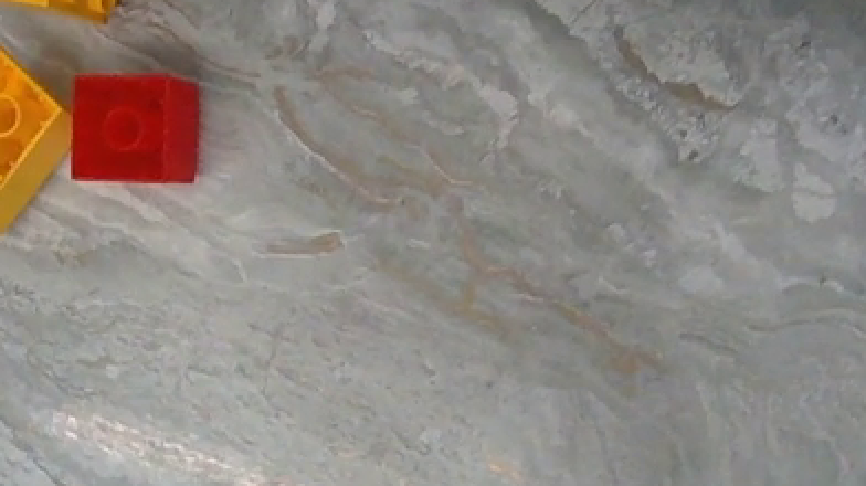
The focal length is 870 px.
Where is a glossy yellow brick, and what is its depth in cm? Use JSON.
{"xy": [1, 138], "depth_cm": 26.5}
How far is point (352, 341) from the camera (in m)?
0.268
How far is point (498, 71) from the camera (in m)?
0.257
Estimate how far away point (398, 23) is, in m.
0.262
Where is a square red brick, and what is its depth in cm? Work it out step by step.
Location: (133, 122)
Opposite edges: (74, 129), (197, 129)
Size in the image = 197 - 74 = 123 px
Actual size ~ 3.6 cm
Depth = focal length * actual size / size in the image = 870 * 3.6 / 123 = 25.5 cm
